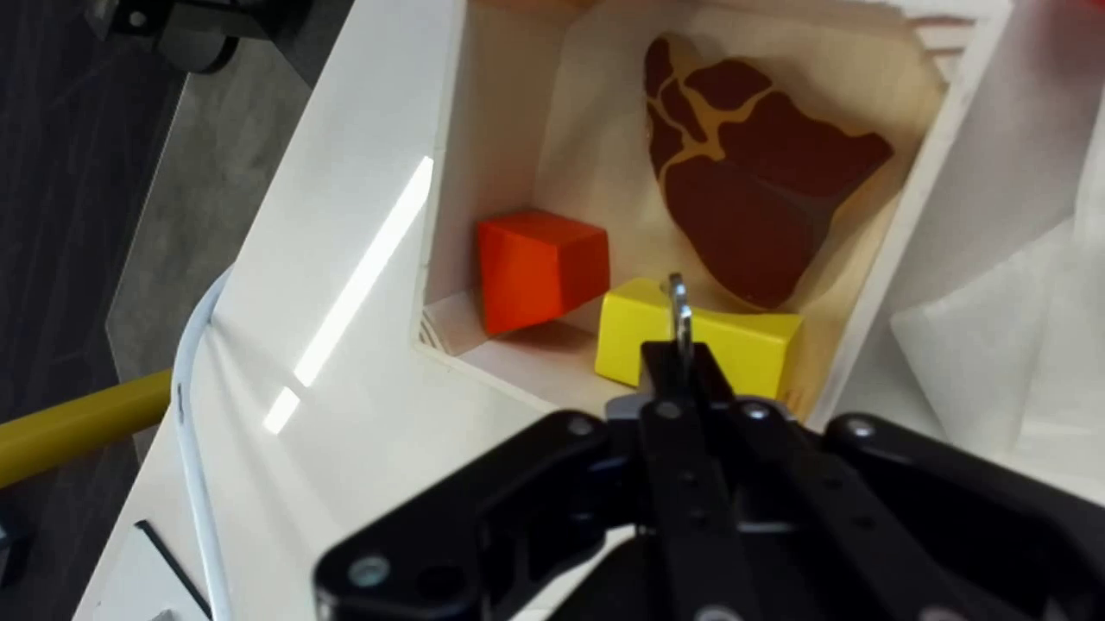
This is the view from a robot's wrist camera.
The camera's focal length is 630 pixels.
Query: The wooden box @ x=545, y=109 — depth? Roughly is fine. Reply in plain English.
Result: From the lens, the wooden box @ x=545, y=109 is about 9 inches away.
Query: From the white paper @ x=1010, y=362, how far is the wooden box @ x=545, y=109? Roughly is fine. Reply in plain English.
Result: The actual distance between the white paper @ x=1010, y=362 and the wooden box @ x=545, y=109 is close to 7 inches.
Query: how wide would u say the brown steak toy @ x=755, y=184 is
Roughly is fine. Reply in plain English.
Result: The brown steak toy @ x=755, y=184 is roughly 3 inches across.
